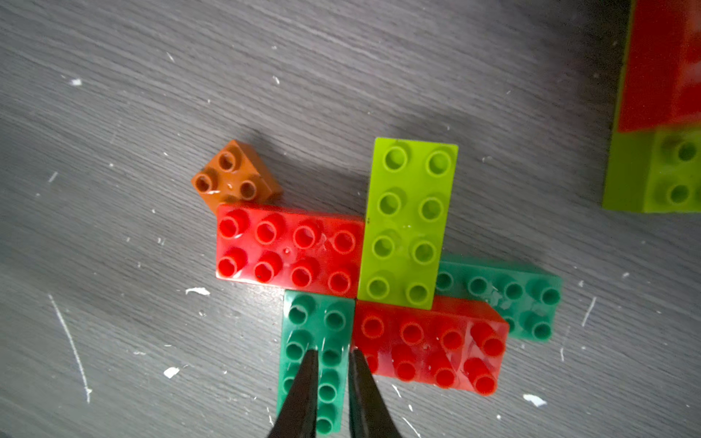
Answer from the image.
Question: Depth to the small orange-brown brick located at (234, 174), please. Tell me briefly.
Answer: 12.3 cm, roughly.

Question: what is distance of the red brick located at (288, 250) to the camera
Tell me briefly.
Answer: About 10.8 cm.

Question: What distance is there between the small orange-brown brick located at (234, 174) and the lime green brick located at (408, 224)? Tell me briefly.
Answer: Roughly 8.7 cm.

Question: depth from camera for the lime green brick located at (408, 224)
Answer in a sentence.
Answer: The lime green brick located at (408, 224) sits about 9.5 cm away.

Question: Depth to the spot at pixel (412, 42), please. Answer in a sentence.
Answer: Its depth is about 12.3 cm.

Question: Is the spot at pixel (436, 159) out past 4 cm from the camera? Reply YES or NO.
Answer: YES

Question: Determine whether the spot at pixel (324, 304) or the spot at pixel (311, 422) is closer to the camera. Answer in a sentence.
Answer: It looks like the spot at pixel (311, 422) is nearer.

